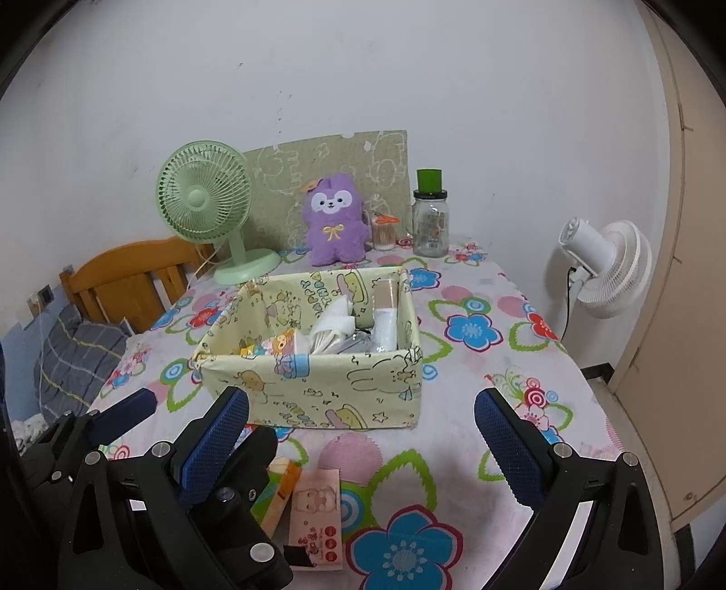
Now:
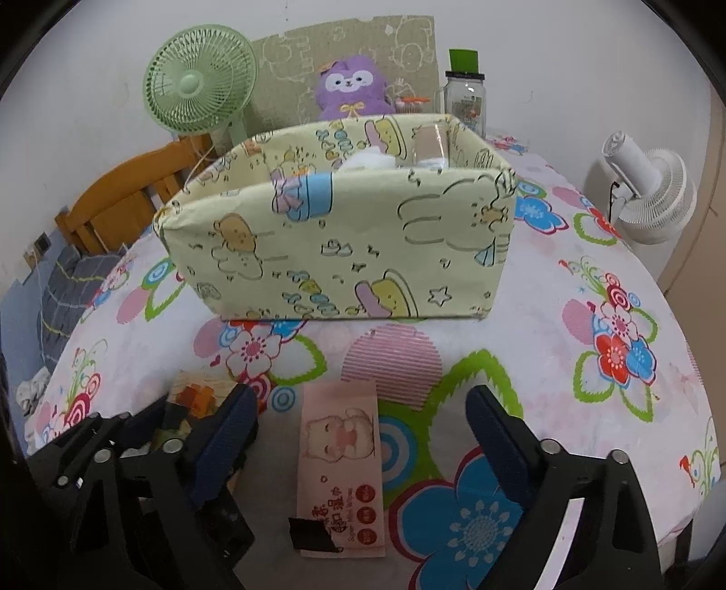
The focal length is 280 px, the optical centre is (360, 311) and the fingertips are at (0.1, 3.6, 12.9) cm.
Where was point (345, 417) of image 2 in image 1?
[319, 489]
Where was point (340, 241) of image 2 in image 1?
[314, 389]
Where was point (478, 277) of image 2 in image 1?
[403, 407]
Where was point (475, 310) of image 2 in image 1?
[406, 424]
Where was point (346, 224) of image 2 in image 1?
[318, 381]
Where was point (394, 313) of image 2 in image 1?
[352, 426]
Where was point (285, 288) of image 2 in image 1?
[281, 410]
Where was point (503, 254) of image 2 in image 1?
[418, 392]
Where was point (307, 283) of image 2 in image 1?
[296, 409]
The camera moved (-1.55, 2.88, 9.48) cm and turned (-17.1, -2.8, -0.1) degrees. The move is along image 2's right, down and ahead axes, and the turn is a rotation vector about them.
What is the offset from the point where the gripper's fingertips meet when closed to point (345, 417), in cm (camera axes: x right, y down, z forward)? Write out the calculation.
Match in image 1: (319, 489)
Lens distortion: too large to triangulate
Depth by eye ≈ 13.1 cm
Right of the camera ≈ -0.8 cm
Down from the camera ≈ 5.2 cm
From the fingertips = (right, down, depth) − fingertips = (-0.8, 5.2, 13.1) − (0.1, 3.6, 12.9) = (-0.9, 1.6, 0.2) cm
Would closing now pinch that exact spot? maybe
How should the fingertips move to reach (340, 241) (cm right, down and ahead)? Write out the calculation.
Match in image 1: (314, 389)
Lens distortion: too large to triangulate
Depth by eye ≈ 12.8 cm
Right of the camera = (x − centre x) × depth / focal length = (340 − 360) × 12.8 / 280 = -0.9 cm
Down from the camera = (y − centre y) × depth / focal length = (241 − 311) × 12.8 / 280 = -3.2 cm
From the fingertips = (right, down, depth) − fingertips = (-0.9, -3.2, 12.8) − (0.1, 3.6, 12.9) = (-1.0, -6.8, -0.1) cm
Would closing now pinch that exact spot? no
